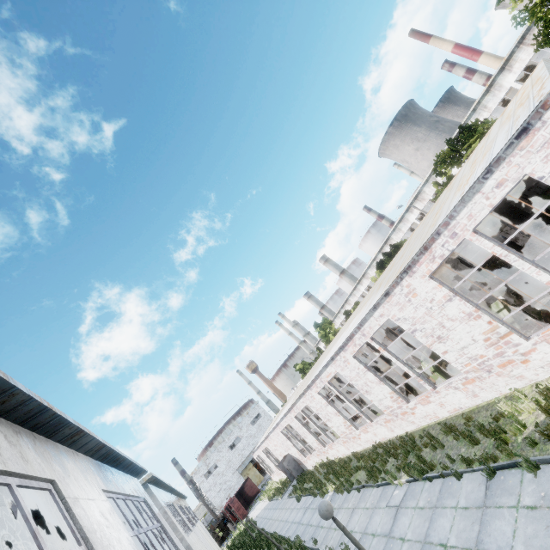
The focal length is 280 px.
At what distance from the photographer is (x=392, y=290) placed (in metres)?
10.2

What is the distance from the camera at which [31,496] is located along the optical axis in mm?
6109

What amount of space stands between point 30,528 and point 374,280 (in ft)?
104

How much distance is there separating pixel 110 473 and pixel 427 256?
37.2 ft

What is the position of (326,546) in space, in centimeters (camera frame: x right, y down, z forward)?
(222, 1157, 1173)

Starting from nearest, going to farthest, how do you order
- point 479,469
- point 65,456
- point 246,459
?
point 65,456 < point 479,469 < point 246,459

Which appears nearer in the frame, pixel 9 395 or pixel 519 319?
pixel 9 395

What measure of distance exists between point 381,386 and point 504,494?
6699 millimetres

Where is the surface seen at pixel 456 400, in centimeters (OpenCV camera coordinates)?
(708, 487, 1072)

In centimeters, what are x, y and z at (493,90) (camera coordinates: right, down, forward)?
(2357, -1987, 2964)

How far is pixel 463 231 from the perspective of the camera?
25.1 feet

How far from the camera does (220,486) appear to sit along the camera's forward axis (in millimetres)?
52844

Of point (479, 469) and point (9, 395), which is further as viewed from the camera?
point (479, 469)

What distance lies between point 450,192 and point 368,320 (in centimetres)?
576

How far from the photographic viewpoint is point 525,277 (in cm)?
1421

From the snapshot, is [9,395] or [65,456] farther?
[65,456]

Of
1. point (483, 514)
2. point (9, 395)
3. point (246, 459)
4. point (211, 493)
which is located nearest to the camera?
point (9, 395)

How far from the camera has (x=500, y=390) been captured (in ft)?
30.5

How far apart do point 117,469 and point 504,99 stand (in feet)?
203

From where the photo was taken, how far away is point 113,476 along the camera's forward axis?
777cm

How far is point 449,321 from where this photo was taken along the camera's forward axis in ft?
30.4

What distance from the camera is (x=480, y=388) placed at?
32.0 feet

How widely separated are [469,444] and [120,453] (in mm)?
11056
